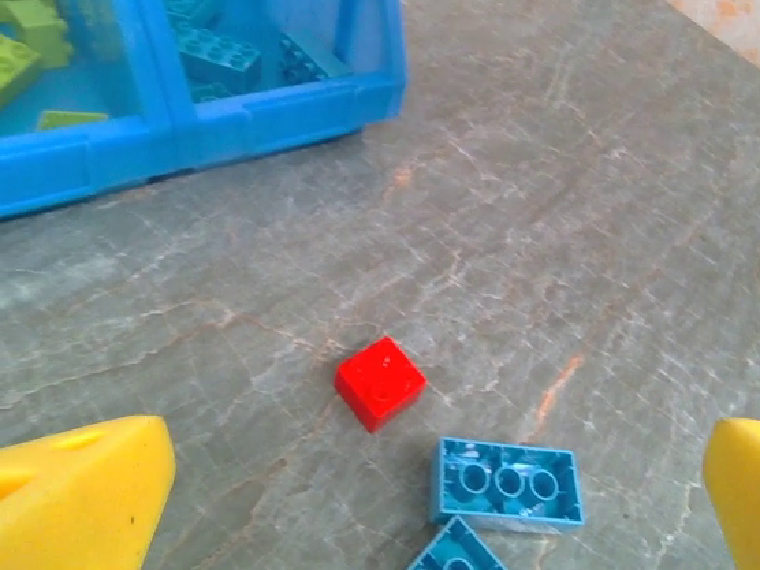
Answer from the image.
**Question:** If someone said the red lego located at (377, 382) is farther from the camera than the blue brick located at (213, 58), would they be right or wrong?
**Answer:** wrong

**Question:** Scanning the photo bottom row first and moving up, which gets encountered later, the red lego located at (377, 382) or the light blue lego located at (502, 487)?
**Answer:** the red lego

**Question:** Measuring how far the red lego located at (377, 382) is from the light blue lego located at (502, 487), with the tape's end hooked on the light blue lego located at (502, 487), which way does the tape run across the photo: right or left?
**Answer:** left

**Question:** If a ripple spread out evenly in all directions from the camera, which object would it pass first, the light blue lego located at (502, 487) or the blue brick located at (213, 58)?
**Answer:** the light blue lego

**Question:** If a loop walks image rows from top to bottom, which of the red lego located at (377, 382) or the light blue lego located at (502, 487) does it hit last?
**Answer:** the light blue lego

**Question:** With x increasing rightward in the image, would sorting the list [the blue brick located at (213, 58), the light blue lego located at (502, 487)] by descending x leave it unchanged?
**Answer:** no

